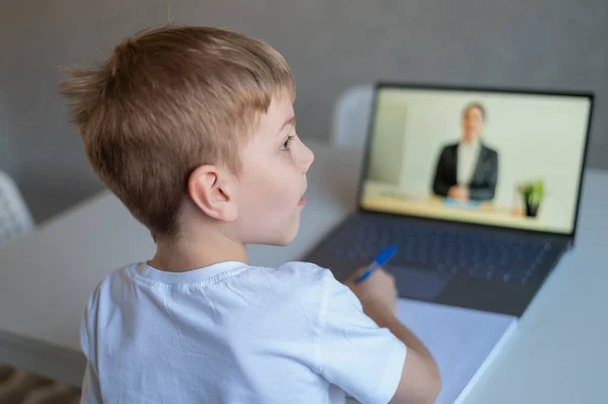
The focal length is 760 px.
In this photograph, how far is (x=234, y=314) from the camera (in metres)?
0.72

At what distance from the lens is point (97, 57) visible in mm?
846

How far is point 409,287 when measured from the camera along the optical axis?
3.58ft

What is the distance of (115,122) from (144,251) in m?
0.56

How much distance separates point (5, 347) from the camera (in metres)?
1.06

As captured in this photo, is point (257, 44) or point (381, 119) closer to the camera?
point (257, 44)

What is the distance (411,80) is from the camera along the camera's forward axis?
2609 millimetres

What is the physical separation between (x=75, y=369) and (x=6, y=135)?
8.18ft

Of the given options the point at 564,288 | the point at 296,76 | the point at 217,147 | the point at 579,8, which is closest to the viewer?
the point at 217,147

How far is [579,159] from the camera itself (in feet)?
4.10

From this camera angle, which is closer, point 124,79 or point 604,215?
point 124,79

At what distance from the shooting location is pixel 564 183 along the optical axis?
125 cm

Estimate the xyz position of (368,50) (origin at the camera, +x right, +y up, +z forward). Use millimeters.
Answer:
(221, 523, 2625)

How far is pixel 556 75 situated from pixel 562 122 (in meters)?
1.22

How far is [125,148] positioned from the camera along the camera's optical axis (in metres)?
0.74

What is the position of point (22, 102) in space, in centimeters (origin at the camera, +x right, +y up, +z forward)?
(-117, 41, 317)

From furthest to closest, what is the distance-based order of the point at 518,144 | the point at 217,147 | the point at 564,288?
the point at 518,144 → the point at 564,288 → the point at 217,147

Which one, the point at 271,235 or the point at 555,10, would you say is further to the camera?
the point at 555,10

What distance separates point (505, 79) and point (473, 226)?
1304 millimetres

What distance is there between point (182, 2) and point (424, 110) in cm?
169

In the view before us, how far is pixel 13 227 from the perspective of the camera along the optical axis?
5.08 feet

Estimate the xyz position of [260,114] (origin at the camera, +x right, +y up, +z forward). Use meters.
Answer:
(-0.04, 0.08, 0.74)

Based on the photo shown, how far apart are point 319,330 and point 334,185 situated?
0.81 metres
